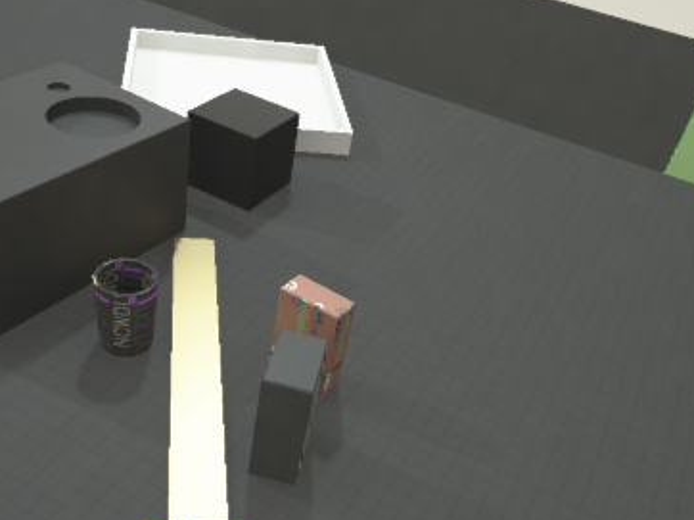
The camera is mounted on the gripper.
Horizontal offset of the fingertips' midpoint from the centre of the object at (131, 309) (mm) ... 237 millimetres
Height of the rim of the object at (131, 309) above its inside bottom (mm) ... 36 millimetres
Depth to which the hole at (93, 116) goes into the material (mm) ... 9 millimetres
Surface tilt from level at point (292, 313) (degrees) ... 90 deg
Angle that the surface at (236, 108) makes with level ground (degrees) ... 0 deg
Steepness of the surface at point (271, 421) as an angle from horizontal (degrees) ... 90 deg
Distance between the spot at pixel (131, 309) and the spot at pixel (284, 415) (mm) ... 99 millimetres
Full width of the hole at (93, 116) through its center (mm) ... 50 millimetres
